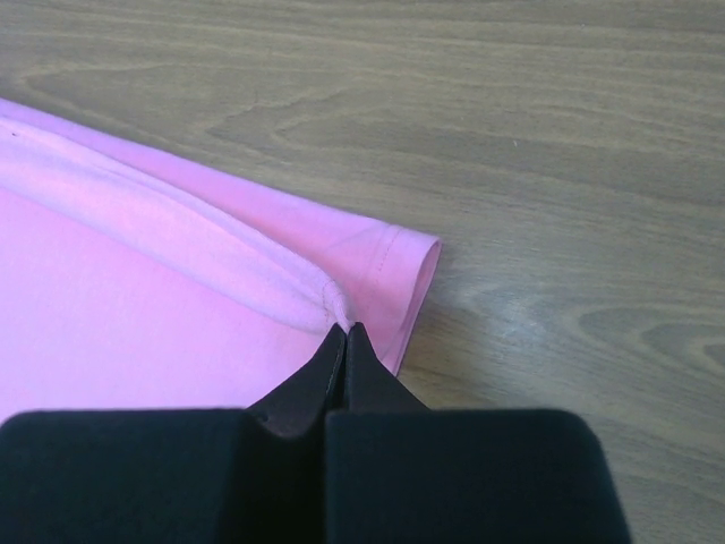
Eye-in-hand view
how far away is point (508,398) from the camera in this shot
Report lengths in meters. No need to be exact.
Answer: It's roughly 0.19 m from the lens.
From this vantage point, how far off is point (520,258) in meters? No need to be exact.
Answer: It's 0.20 m away.
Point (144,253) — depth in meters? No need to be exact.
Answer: Approximately 0.24 m.
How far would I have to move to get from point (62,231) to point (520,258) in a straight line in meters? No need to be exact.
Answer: Straight line: 0.24 m.
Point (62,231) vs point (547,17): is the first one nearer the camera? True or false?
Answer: false
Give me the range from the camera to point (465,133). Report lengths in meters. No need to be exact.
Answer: I'd estimate 0.21 m.
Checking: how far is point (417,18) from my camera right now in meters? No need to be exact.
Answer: The camera is 0.23 m from point (417,18).
